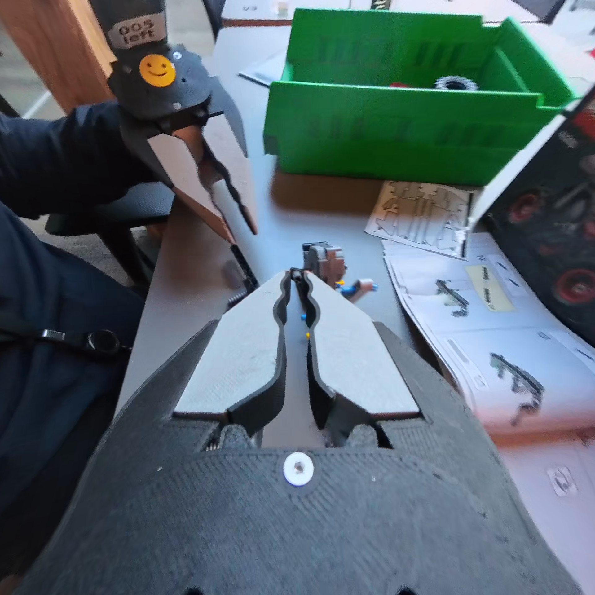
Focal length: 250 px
[INFO] larger camera distance the point at (414,226) or the point at (150,393): The point at (414,226)
[INFO] the point at (491,239) depth value: 11 in
[INFO] the point at (258,156) / the point at (574,345) distance: 15 in
[INFO] the point at (150,393) to the point at (491,239) dist: 13 in
[INFO] camera-to-point at (574,345) distance: 8 in
[INFO] the point at (503,326) range from camera: 8 in
[INFO] the point at (123,245) depth value: 18 in
